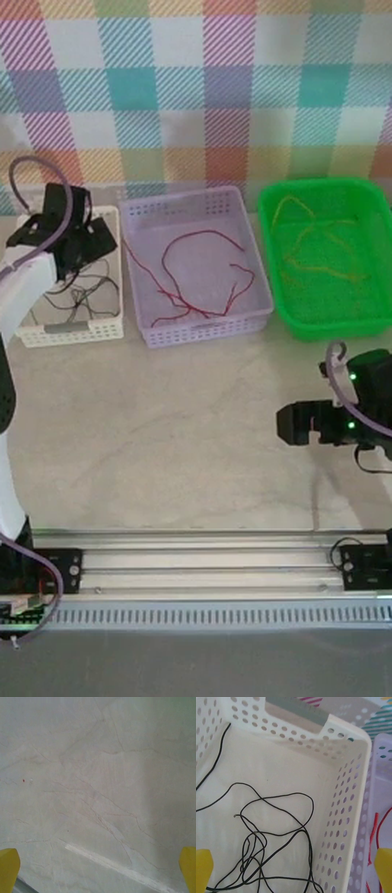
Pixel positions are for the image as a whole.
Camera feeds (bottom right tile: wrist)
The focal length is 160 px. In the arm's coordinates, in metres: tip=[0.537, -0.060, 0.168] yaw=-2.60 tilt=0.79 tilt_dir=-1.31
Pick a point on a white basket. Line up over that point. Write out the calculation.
White basket: at (350, 804)
Where the gripper would land: (266, 850)
Offset right in the picture ≈ 0.089 m
Offset up in the picture ≈ 0.053 m
Picture right, in the arm's axes = (cos(yaw), sin(yaw)) = (cos(-2.60), sin(-2.60)) = (-0.857, -0.516)
Picture up, in the arm's axes = (-sin(yaw), cos(yaw)) = (0.516, -0.857)
Move = offset right × picture right + offset up × picture up = 0.089 × (-0.857, -0.516) + 0.053 × (0.516, -0.857) = (-0.049, -0.091) m
Goal = tip + move = (0.537, -0.060) + (-0.049, -0.091) = (0.488, -0.151) m
Length of the move = √((-0.049)² + (-0.091)²) = 0.103 m
Already lined up (within 0.02 m)? 0.103 ≥ 0.02, so no
